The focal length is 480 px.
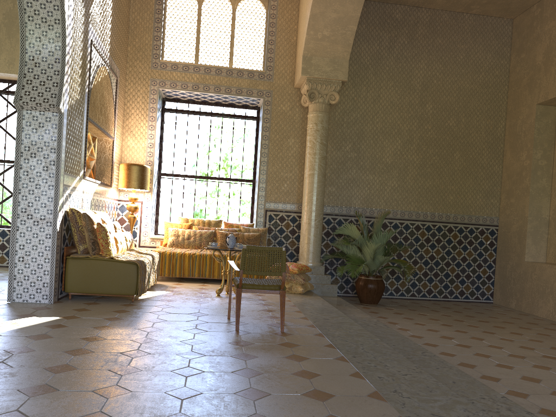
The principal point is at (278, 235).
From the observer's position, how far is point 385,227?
1372cm

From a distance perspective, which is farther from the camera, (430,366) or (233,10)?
(233,10)

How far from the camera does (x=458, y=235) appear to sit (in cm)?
1401

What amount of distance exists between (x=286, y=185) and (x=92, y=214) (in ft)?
19.3

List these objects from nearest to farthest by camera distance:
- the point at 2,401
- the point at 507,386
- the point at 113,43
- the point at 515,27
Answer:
the point at 2,401, the point at 507,386, the point at 113,43, the point at 515,27

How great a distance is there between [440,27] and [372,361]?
11595mm

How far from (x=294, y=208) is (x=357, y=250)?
7.45 feet

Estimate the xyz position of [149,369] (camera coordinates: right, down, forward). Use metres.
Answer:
(-1.28, 1.33, 4.77)

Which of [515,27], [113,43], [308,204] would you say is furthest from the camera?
[515,27]

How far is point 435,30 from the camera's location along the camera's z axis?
13.8 meters

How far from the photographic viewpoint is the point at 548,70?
40.6 ft

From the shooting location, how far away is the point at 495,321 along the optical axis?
36.3 feet

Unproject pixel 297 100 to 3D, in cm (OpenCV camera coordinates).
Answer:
(55, -372, 1330)

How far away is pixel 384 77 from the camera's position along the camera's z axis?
13602 mm

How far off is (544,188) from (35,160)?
12180mm

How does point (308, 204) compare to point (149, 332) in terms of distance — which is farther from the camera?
point (308, 204)

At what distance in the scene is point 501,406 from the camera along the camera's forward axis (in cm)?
487

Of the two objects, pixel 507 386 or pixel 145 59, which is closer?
pixel 507 386

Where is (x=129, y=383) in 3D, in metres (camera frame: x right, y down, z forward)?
(-1.33, 1.33, 4.32)

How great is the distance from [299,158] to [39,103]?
724 centimetres

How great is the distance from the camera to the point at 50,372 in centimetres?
451

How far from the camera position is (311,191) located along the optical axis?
41.0 ft

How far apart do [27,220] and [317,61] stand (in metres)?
7.93
